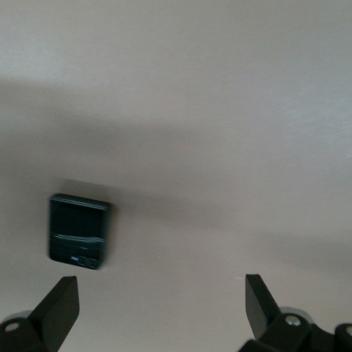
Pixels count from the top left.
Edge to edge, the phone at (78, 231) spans 7 centimetres.
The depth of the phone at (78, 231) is 33 centimetres.
